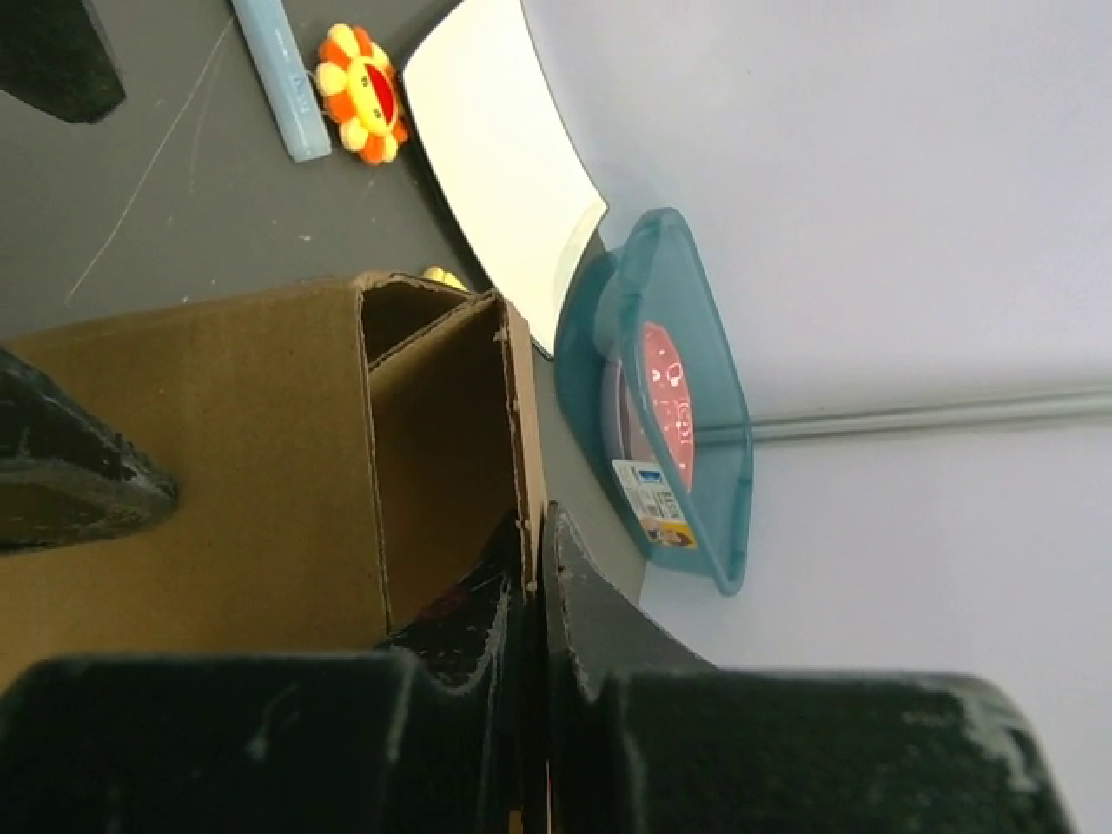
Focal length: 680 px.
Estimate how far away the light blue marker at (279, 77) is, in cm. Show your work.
Physical size ~ 2.0 cm
Edges: (263, 84), (304, 68)
Size in the image = sqrt((304 - 263)**2 + (84 - 68)**2) = 44 px
Depth = focal length * physical size / size in the image = 680 * 2.0 / 44 = 30.9 cm
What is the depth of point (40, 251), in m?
0.226
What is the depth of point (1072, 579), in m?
0.593
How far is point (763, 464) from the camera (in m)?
0.820
